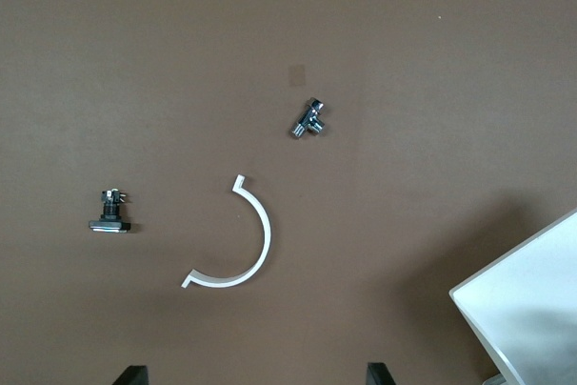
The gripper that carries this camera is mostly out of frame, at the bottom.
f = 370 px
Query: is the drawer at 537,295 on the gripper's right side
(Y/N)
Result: Y
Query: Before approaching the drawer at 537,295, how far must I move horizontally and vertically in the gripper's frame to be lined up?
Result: right: 30.1 centimetres, down: 3.2 centimetres
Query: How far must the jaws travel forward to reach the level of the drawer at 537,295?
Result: ~25.2 centimetres
